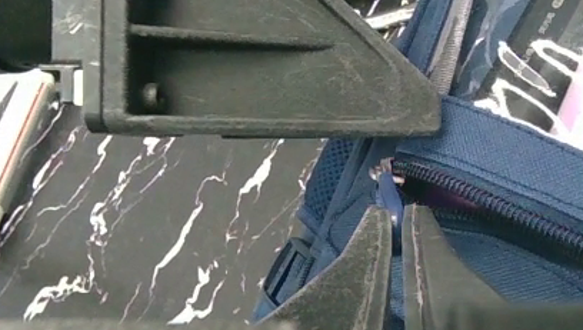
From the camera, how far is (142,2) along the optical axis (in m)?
0.16

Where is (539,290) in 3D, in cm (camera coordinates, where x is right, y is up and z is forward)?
(6.9, -3.5, 16.5)

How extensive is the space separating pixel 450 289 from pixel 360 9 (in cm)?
36.1

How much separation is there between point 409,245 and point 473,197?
6.9 centimetres

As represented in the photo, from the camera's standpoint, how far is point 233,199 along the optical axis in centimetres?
41.4

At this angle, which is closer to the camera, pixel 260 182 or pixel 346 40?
pixel 346 40

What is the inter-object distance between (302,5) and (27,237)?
1.424 ft

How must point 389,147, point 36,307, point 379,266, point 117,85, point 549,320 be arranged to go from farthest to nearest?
point 36,307
point 389,147
point 117,85
point 379,266
point 549,320

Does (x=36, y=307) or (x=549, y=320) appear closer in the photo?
(x=549, y=320)

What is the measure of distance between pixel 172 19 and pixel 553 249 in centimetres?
12.0

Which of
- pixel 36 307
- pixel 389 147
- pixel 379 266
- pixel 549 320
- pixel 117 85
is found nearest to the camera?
pixel 549 320

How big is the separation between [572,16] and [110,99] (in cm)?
13.2

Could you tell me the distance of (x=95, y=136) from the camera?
1.789ft

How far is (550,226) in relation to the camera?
0.522 feet

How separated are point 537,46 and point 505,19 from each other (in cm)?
1.7

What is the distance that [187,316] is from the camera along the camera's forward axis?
0.39 metres

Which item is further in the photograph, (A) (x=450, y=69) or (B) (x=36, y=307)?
(B) (x=36, y=307)

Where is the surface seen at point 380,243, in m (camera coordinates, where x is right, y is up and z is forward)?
(0.017, -0.015, 0.116)

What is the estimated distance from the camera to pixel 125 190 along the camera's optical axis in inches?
19.21

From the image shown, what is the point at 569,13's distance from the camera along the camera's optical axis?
0.580ft

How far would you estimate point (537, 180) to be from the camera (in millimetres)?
161

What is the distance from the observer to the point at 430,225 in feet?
0.41

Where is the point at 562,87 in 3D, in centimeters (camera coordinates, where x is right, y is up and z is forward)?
(8.0, 2.3, 17.1)
